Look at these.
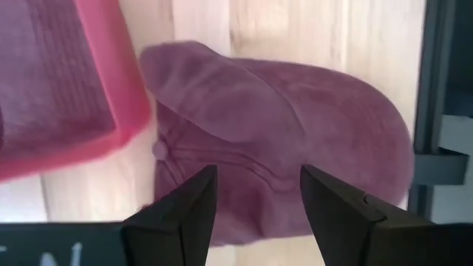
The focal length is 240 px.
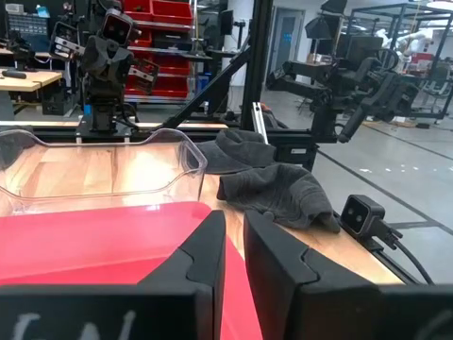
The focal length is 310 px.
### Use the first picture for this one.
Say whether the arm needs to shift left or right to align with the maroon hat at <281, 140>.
Relative to the gripper, the maroon hat at <281, 140> is on the right.

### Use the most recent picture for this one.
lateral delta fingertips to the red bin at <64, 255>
In the left-right direction, the red bin at <64, 255> is displaced from the claw by 6.1 in to the left.

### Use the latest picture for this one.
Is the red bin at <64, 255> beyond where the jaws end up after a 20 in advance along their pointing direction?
Nope

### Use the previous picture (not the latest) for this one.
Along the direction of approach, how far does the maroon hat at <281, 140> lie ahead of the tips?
The forward distance from the fingertips along the gripper's axis to the maroon hat at <281, 140> is 2.3 in.

